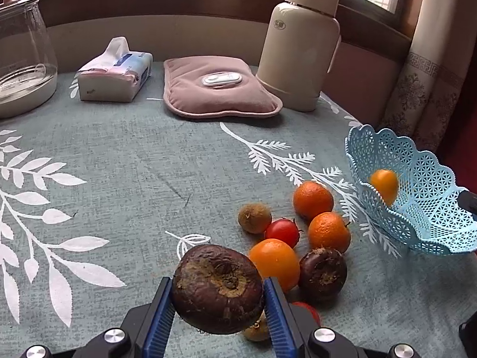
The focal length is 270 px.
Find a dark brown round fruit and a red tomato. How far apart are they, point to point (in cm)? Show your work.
Dark brown round fruit: pixel (218, 290), depth ≈ 10.7 cm
Red tomato: pixel (284, 230), depth ≈ 21.6 cm
Offset across the image ≈ 5.6 cm
Depth offset = 21.6 − 10.7 = 10.9 cm
Straight-line distance = √(offset across the image² + depth offset²) = √(5.6² + 10.9²) = 12.3 cm
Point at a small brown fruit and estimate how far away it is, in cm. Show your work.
Position in the image: (255, 216)
Edges: (238, 218), (271, 218)
Apparent size = 271 − 238 = 33 px
Real size ≈ 2.8 cm
Depth = focal length × real size / apparent size = 270 × 2.8 / 33 = 22.9 cm
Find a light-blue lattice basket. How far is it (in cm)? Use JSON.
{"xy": [426, 218], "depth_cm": 29.0}
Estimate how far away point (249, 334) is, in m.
0.163
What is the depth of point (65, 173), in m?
0.252
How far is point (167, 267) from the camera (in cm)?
20.1
